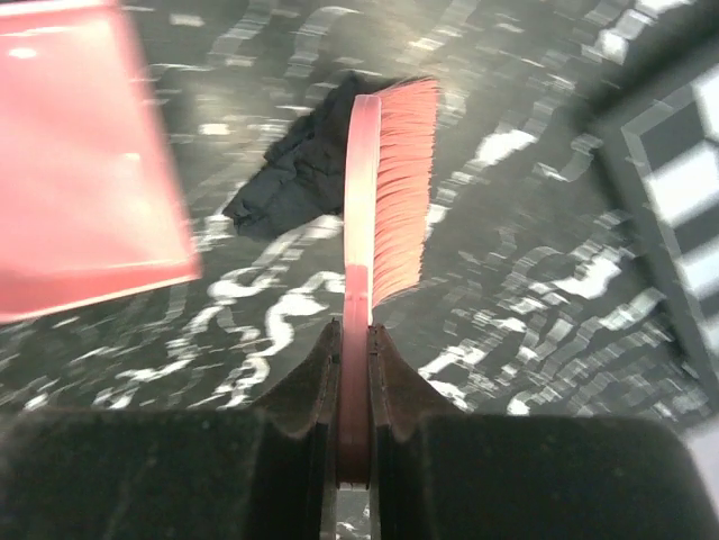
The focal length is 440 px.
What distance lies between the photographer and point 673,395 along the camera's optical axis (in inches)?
15.18

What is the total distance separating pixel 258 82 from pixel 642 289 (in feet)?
0.948

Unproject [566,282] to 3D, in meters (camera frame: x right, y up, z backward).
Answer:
(0.143, -0.006, -0.303)

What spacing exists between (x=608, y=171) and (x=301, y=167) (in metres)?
0.179

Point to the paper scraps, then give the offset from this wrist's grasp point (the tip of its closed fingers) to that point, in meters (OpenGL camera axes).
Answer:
[294, 169], offset (-0.034, 0.077, -0.091)

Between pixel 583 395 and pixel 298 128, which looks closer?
pixel 298 128

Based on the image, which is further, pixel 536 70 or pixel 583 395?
pixel 583 395

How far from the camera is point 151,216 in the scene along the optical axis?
0.248 m

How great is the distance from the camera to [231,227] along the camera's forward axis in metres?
0.257

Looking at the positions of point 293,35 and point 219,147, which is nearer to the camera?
point 293,35

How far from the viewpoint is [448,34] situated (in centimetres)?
21.0

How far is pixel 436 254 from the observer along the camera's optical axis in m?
0.280

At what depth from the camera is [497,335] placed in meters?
0.325

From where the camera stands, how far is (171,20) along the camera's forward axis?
19.6 cm

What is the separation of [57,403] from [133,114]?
23.5cm

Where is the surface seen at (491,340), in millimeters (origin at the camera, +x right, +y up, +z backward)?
(98, -49, -327)

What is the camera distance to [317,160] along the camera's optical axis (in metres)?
0.237

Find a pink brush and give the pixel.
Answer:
(388, 191)

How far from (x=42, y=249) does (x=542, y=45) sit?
0.967 feet
